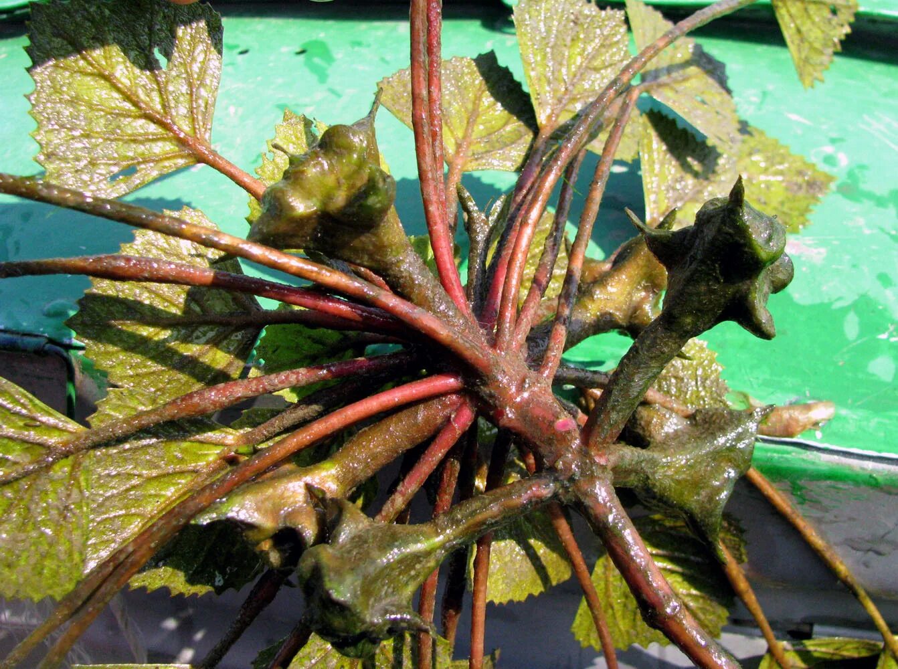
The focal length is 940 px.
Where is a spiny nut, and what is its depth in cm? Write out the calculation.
Pixel: (723, 265)
Edges: (688, 335), (741, 178)
Apparent size = sqrt((741 - 688)^2 + (335 - 178)^2) = 166 px
True size ≈ 3.2 cm
Depth = focal length * true size / apparent size = 940 * 3.2 / 166 = 18.1 cm
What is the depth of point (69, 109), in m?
0.240
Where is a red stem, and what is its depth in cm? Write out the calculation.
Pixel: (583, 239)
Edges: (543, 376), (634, 88)
Apparent size = sqrt((634 - 543)^2 + (376 - 88)^2) = 302 px
True size ≈ 7.2 cm
Depth = focal length * true size / apparent size = 940 * 7.2 / 302 = 22.4 cm
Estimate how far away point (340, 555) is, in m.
0.168
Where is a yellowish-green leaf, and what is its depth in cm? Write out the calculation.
Pixel: (165, 343)
Edges: (77, 334), (257, 307)
Apparent size = sqrt((257 - 77)^2 + (334 - 307)^2) = 182 px
True size ≈ 4.3 cm
Depth = focal length * true size / apparent size = 940 * 4.3 / 182 = 22.2 cm
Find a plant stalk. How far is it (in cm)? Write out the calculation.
Pixel: (753, 605)
Edges: (719, 542), (787, 668)
Apparent size = sqrt((787 - 719)^2 + (668 - 542)^2) = 143 px
True size ≈ 3.7 cm
Depth = focal length * true size / apparent size = 940 * 3.7 / 143 = 24.3 cm
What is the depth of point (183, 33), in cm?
24.6
